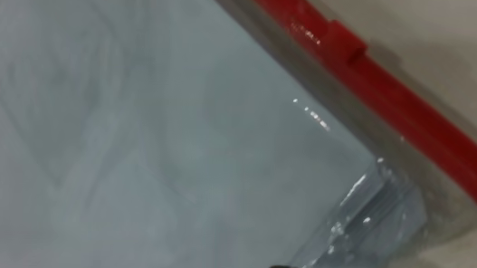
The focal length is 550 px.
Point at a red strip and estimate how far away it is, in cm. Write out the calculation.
Position in the image: (338, 49)
Edges: (334, 75), (363, 43)
Apparent size = sqrt((363 - 334)**2 + (75 - 43)**2) = 43 px
Real size ~ 1.2 cm
Distance from the camera = focal length * real size / apparent size = 550 * 1.2 / 43 = 15.3 cm
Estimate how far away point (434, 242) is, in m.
0.142
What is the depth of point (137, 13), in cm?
20.3
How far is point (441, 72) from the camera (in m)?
0.143
